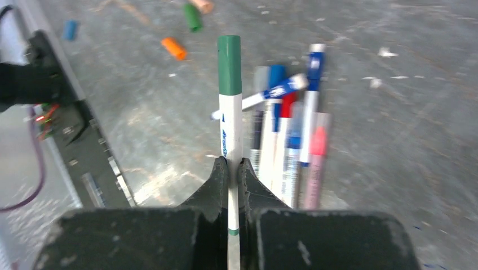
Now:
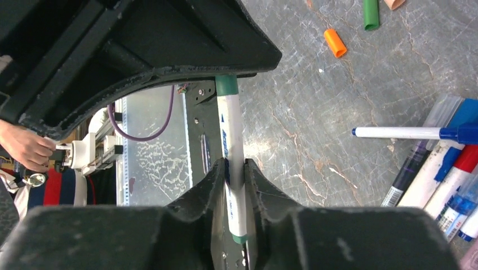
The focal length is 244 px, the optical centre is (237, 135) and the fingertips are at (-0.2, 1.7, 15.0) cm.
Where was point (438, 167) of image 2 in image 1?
[271, 121]
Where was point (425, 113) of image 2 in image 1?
[252, 84]
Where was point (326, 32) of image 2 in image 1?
[163, 42]
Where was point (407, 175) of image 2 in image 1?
[256, 136]
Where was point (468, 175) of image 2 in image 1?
[290, 119]
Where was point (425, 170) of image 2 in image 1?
[264, 126]
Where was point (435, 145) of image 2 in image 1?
[264, 106]
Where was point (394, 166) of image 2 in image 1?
[248, 133]
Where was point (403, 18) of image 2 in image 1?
[215, 18]
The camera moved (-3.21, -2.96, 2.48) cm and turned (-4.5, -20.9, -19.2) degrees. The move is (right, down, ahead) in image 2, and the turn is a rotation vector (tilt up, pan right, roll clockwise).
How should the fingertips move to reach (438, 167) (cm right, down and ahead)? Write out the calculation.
Match in image 1: (271, 121)
Lens distortion: small
Without the rotation = (271, 121) rotated by (4.5, 20.9, 19.2) degrees = (377, 129)
Parallax in x = 377 - 438 = -61 px
Pixels from centre = 377 - 237 = 140 px
Depth = (focal length * move right - pixels from centre * move ahead) / parallax = (244 * (-3.21) - 140 * 2.48) / (-61) = (-783.24 - 347.2) / (-61) = -1130.44 / (-61) = 18.5 cm
Right of the camera ≈ 15.4 cm
Down from the camera ≈ 2.5 cm
From the fingertips = (right, down, depth) - fingertips = (15.4, 2.5, 18.5) - (-0.2, 1.7, 15.0) = (15.6, 0.8, 3.5) cm
If I closed now, would that point be between the fingertips? no
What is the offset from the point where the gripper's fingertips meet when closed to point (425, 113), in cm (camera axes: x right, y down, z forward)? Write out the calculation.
Match in image 1: (252, 84)
Lens distortion: small
Without the rotation = (252, 84) rotated by (4.5, 20.9, 19.2) degrees = (370, 82)
Parallax in x = 370 - 425 = -55 px
Pixels from centre = 370 - 237 = 133 px
Depth = (focal length * move right - pixels from centre * move ahead) / parallax = (244 * (-3.21) - 133 * 2.48) / (-55) = (-783.24 - 329.84) / (-55) = -1113.08 / (-55) = 20.2 cm
Right of the camera = (x - centre x) * depth / focal length = (425 - 237) * 20.2 / 244 = 15.6 cm
Down from the camera = (y - centre y) * depth / focal length = (113 - 135) * 20.2 / 244 = -1.8 cm
From the fingertips = (right, down, depth) - fingertips = (15.6, -1.8, 20.2) - (-0.2, 1.7, 15.0) = (15.8, -3.5, 5.2) cm
If I closed now, would that point be between the fingertips? no
